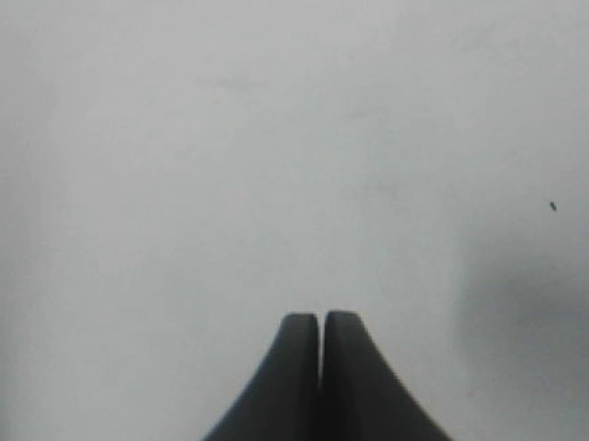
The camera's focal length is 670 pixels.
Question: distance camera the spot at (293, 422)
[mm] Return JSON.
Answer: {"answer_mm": 83}

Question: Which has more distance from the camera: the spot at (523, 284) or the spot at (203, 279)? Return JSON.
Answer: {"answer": "spot at (203, 279)"}

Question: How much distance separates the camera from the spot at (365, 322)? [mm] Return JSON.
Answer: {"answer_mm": 193}

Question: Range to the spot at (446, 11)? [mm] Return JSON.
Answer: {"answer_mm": 192}

